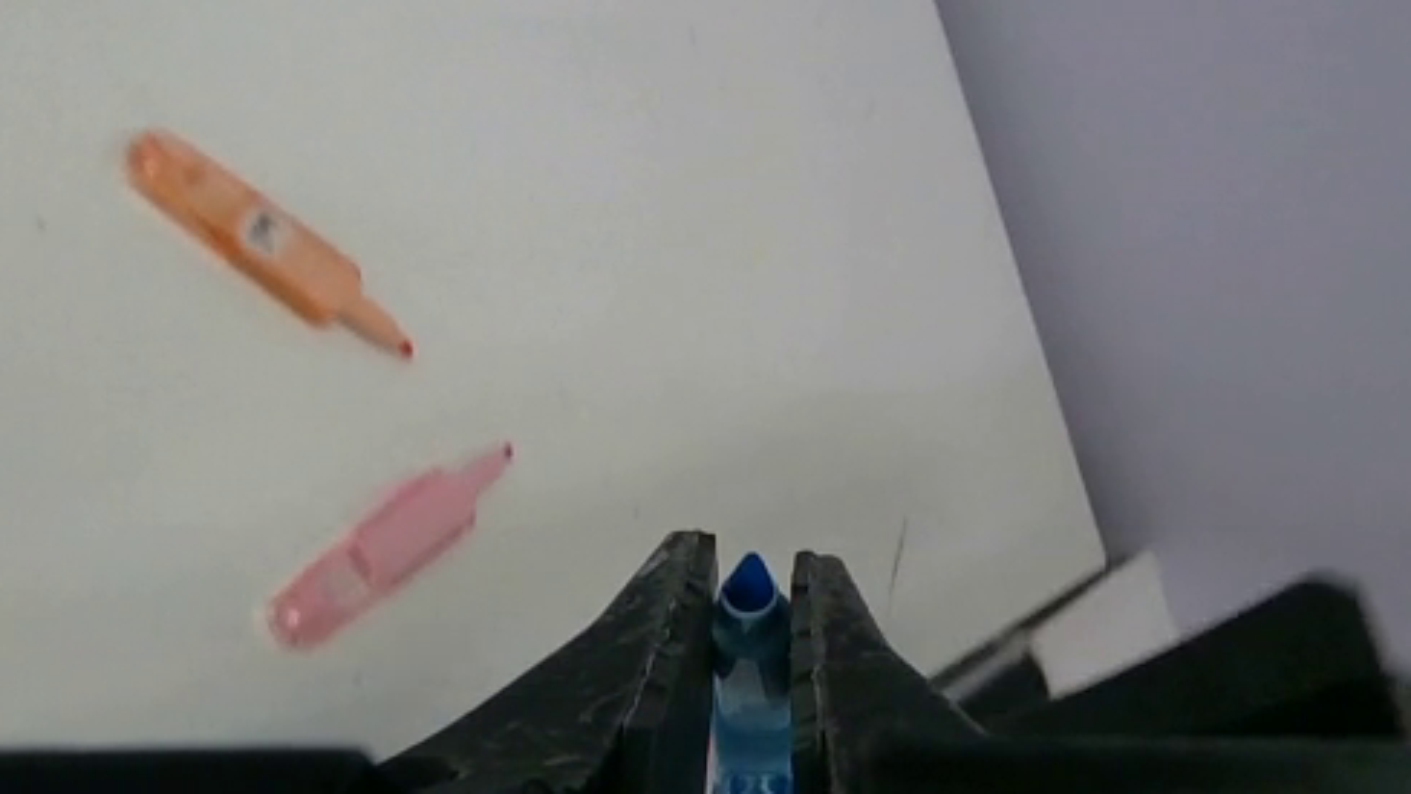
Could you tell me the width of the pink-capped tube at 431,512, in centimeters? 2.6 centimeters.
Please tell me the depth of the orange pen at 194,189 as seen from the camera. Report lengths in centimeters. 38.3 centimeters.
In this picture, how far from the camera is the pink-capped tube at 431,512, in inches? 16.6 inches.
